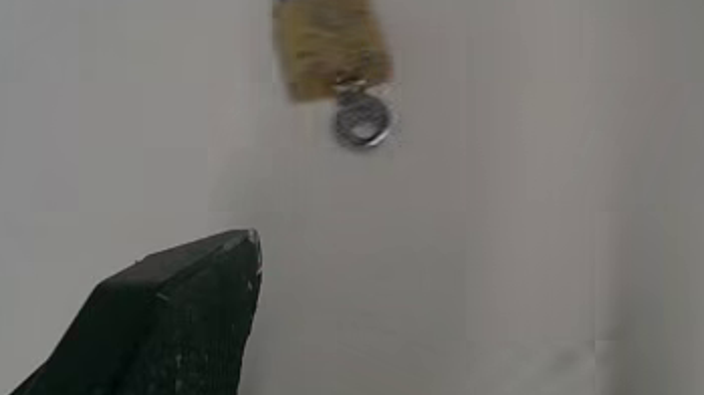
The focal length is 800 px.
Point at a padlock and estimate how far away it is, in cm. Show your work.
Location: (333, 53)
Edge pixels: (282, 60), (381, 35)
Span in pixels = sqrt((381 - 282)**2 + (60 - 35)**2) = 102 px
Actual span ~ 2.3 cm
Distance from the camera = focal length * actual span / span in pixels = 800 * 2.3 / 102 = 18.0 cm
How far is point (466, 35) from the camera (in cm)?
18.8
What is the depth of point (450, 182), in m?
0.17
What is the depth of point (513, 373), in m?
0.15
